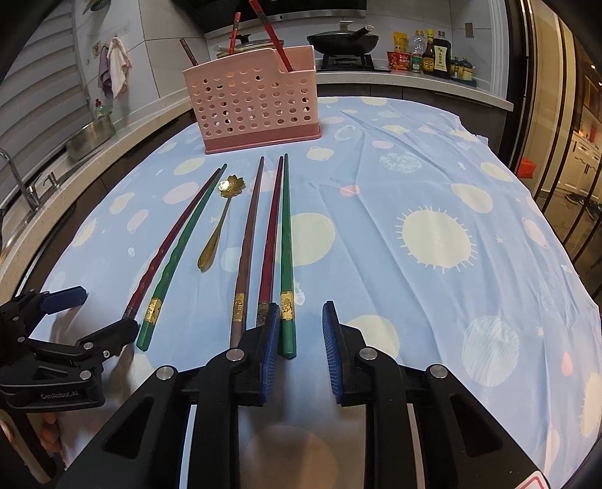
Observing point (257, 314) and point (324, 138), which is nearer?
point (257, 314)

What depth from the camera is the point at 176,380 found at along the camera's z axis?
61 millimetres

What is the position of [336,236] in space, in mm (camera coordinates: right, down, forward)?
(25, -12, 171)

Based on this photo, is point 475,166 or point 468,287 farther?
point 475,166

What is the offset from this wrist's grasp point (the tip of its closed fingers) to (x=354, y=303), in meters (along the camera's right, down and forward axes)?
(0.030, -0.007, 0.004)

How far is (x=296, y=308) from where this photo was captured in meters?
0.135

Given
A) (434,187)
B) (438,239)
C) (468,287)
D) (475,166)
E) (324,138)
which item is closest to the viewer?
(468,287)

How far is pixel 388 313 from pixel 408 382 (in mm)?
62

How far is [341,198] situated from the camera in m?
0.201

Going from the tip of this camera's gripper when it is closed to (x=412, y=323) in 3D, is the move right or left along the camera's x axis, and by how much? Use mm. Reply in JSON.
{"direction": "right", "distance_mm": 62}

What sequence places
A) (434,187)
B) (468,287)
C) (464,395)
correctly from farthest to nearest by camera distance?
(434,187)
(468,287)
(464,395)

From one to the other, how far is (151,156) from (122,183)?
0.100 metres

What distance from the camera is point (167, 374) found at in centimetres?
6.2

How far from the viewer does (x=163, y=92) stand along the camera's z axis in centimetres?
67.8

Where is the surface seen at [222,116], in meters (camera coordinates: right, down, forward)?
(-0.114, -0.195, 0.279)

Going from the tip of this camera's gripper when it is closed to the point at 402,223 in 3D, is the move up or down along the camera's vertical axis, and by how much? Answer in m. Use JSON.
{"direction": "up", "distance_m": 0.060}

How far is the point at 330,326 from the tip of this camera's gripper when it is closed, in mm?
34

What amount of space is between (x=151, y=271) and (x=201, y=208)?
8.2 centimetres

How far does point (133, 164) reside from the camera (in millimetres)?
492

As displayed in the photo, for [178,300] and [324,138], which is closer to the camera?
[178,300]

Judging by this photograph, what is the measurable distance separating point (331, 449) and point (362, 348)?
5.6 cm

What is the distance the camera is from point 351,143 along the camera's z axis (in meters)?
0.284

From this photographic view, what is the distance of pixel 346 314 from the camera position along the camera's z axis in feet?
0.422

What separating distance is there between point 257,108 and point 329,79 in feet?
1.779

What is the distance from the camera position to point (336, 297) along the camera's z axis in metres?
0.137

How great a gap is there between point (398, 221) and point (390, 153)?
133 millimetres

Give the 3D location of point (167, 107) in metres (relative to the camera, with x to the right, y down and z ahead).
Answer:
(-0.556, -0.602, 0.702)
